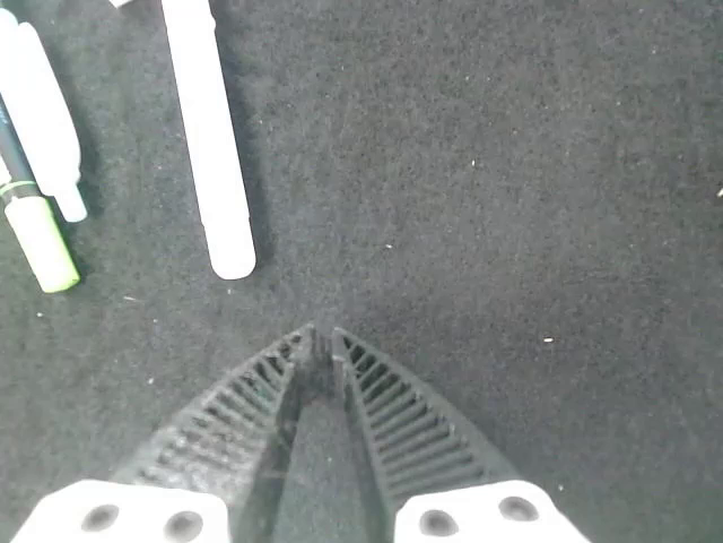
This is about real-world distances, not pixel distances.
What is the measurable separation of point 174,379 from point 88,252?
45 millimetres

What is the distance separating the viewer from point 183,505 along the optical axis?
0.240 ft

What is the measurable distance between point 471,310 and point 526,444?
0.038m

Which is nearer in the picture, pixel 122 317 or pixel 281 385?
pixel 281 385

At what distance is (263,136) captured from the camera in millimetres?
144

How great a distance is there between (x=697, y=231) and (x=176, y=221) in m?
0.141

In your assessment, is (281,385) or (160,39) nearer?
(281,385)

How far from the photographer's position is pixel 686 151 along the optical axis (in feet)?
0.446

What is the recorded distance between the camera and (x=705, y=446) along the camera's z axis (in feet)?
0.434

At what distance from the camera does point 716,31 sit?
0.441 feet

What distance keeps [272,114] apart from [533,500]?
114 millimetres

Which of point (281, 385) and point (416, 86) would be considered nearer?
point (281, 385)

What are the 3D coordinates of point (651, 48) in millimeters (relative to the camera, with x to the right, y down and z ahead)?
(79, -58, 137)

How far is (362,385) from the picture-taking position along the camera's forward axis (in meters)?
0.109

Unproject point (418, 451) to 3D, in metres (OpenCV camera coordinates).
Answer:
(0.011, 0.032, 0.088)

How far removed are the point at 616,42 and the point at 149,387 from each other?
15.8cm

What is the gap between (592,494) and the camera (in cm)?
13.5

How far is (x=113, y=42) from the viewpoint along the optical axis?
0.151 metres

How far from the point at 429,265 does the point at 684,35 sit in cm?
9.0

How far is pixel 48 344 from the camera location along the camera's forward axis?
0.149m

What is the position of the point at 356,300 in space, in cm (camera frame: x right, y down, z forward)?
(0.0, 1.0, 14.0)
